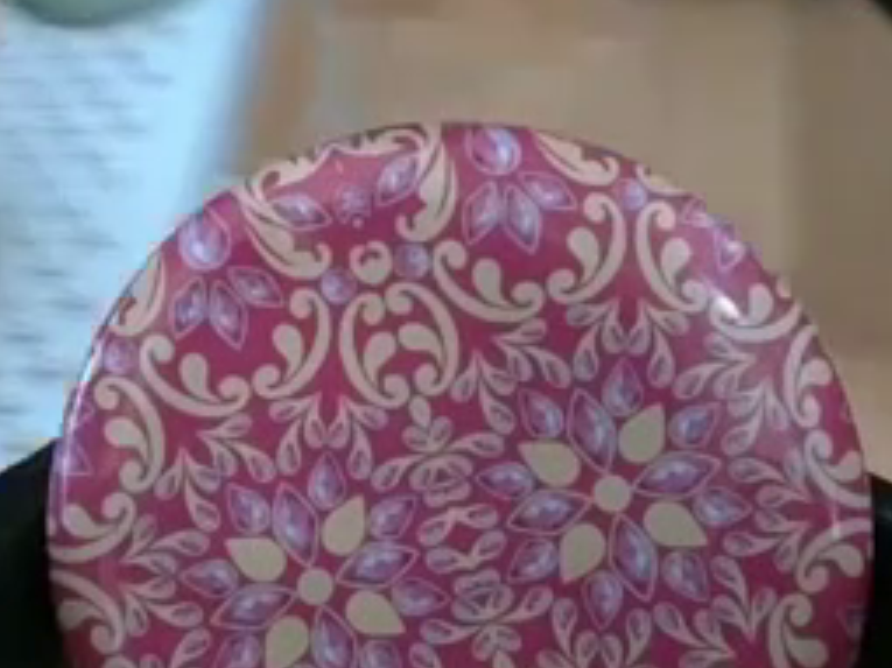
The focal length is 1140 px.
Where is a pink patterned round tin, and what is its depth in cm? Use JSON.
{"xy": [463, 512], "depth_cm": 8.4}
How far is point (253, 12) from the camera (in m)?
0.283
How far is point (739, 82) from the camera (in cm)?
44.7
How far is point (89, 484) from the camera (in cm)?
8.4
